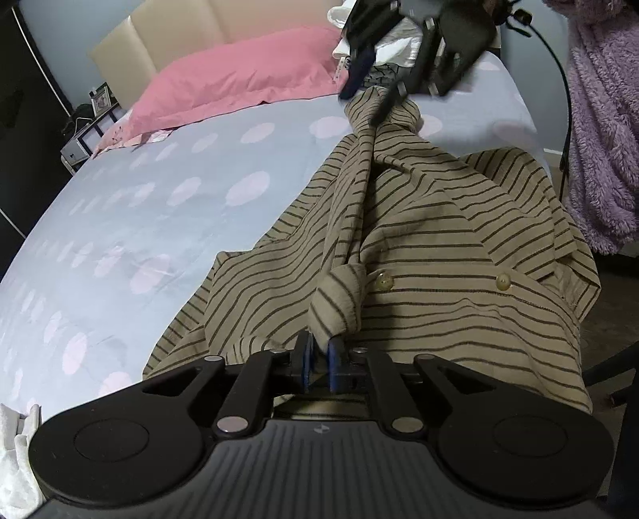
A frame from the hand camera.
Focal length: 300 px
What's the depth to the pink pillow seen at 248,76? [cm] 61.3 centimetres
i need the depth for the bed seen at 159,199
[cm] 47.8 centimetres
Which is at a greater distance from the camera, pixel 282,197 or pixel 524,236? Pixel 282,197
